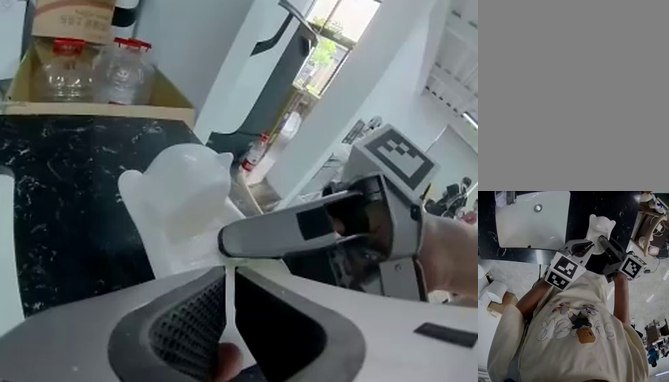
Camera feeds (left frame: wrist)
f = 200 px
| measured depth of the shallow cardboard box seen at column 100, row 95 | 0.658 m. |
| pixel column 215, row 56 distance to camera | 0.594 m. |
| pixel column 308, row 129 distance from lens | 1.296 m. |
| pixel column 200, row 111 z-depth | 0.687 m. |
